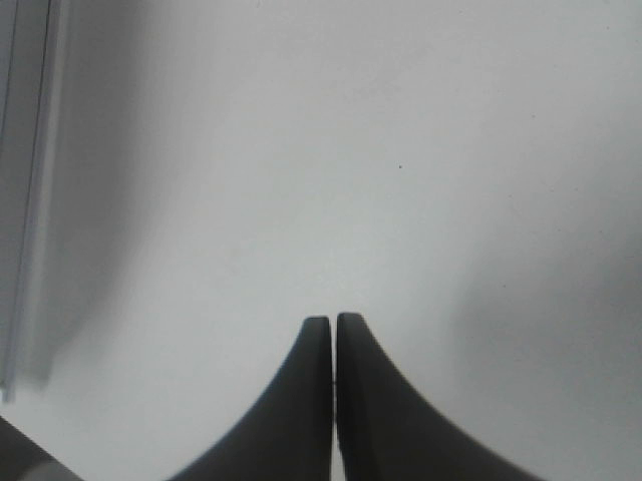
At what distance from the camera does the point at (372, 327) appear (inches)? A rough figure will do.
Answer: 9 in
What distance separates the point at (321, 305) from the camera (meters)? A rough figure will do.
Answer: 0.23 m
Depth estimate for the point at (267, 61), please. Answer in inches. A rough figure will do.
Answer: 10 in
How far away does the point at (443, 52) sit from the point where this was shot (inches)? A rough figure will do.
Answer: 9 in
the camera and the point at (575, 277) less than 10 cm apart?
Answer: No
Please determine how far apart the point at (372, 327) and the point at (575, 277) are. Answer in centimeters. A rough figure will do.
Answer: 9 cm
